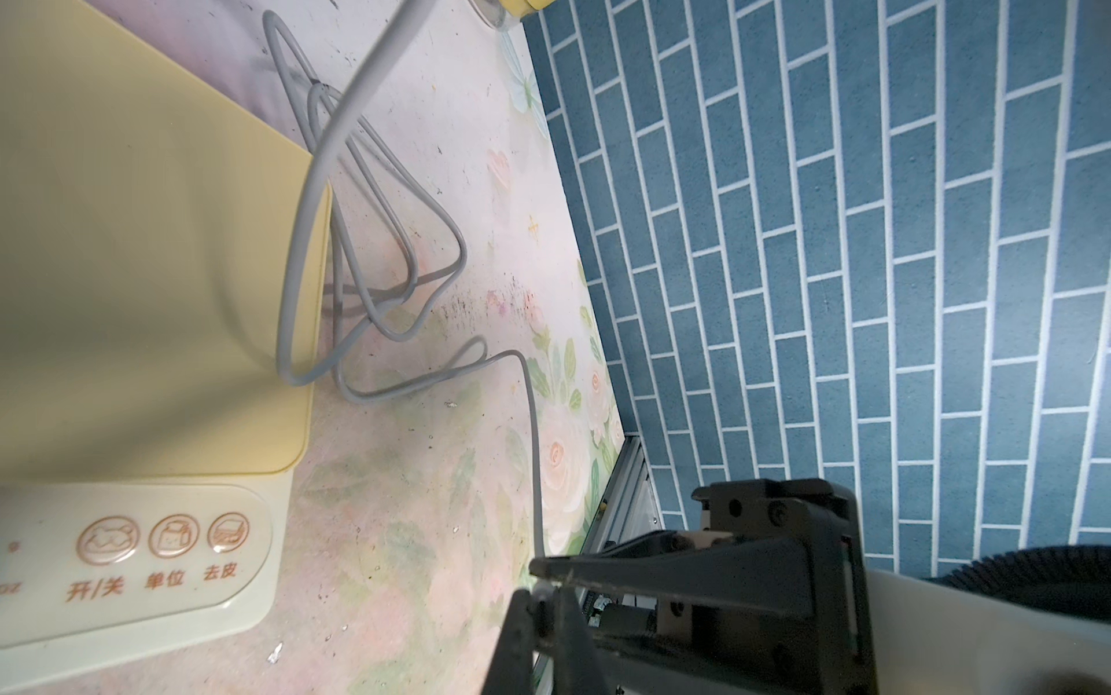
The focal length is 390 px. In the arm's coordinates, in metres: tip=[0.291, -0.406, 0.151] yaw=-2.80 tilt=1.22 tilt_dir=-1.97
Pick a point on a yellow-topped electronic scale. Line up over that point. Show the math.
Yellow-topped electronic scale: at (149, 270)
Going straight down, the gripper lands at: (272, 560)
Gap right in the image ~ -0.057 m
Gap up in the image ~ 0.084 m
Image right, in the arm's axes = (cos(yaw), sin(yaw)) = (cos(-2.80), sin(-2.80)) = (-0.942, -0.335)
Image up, in the arm's axes = (-sin(yaw), cos(yaw)) = (0.335, -0.942)
Move = gap right * image right + gap up * image up = -0.057 * (-0.942, -0.335) + 0.084 * (0.335, -0.942) = (0.082, -0.060) m
New position = tip + move = (0.291, -0.406) + (0.082, -0.060) = (0.373, -0.466) m
Distance to move = sqrt(0.082**2 + (-0.060)**2) = 0.102 m
Lined up before the move (within 0.02 m)? 0.102 >= 0.02, so no
